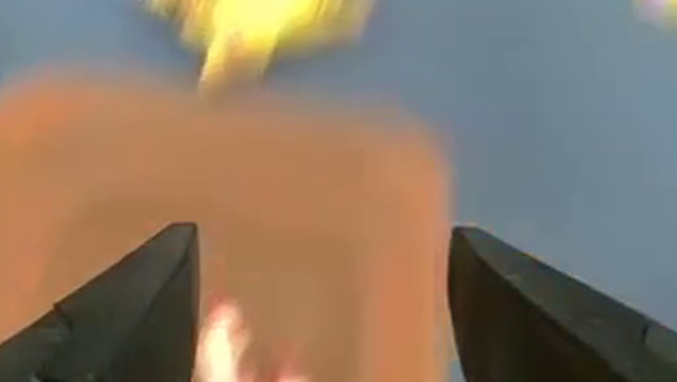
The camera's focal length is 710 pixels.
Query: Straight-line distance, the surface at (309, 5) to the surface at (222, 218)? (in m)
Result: 0.095 m
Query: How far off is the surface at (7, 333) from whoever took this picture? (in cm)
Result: 21.3 cm
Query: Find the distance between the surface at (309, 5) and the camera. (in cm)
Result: 27.8 cm
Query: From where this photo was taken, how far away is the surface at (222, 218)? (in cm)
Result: 24.4 cm
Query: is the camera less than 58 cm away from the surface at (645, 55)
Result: yes
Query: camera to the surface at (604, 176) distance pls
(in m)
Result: 0.286 m
